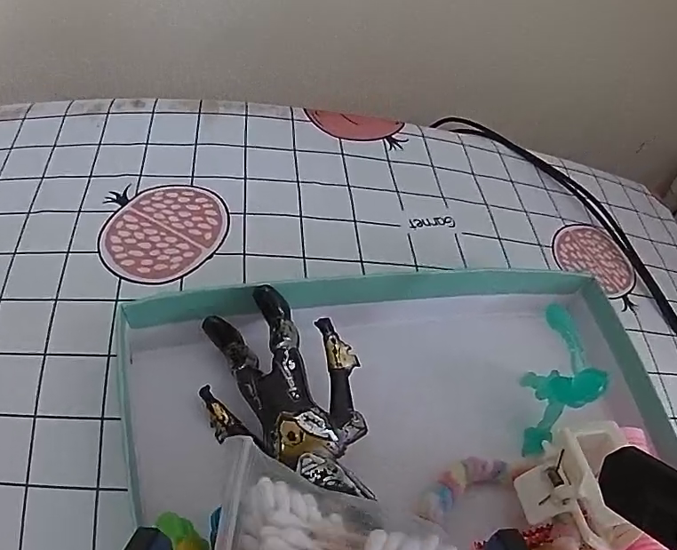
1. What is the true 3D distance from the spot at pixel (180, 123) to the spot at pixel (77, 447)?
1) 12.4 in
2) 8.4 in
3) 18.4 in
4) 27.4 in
2
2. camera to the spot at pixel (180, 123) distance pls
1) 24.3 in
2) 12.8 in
2
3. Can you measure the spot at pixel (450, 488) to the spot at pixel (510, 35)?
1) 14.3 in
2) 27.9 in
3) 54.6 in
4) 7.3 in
1
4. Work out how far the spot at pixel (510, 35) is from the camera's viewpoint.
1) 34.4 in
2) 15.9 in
2
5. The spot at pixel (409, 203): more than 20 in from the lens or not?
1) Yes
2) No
2
